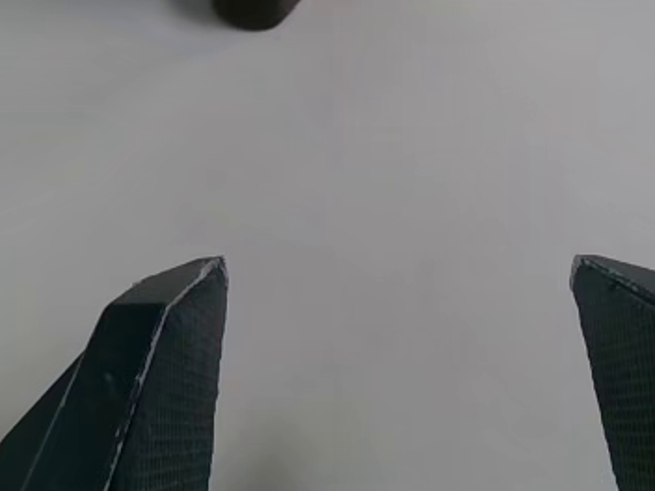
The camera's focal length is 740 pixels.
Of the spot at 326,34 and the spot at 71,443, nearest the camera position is the spot at 71,443.
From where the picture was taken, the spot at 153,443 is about 2.8in away.
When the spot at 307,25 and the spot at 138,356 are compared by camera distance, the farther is the spot at 307,25.
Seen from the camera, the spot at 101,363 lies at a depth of 2.8in.
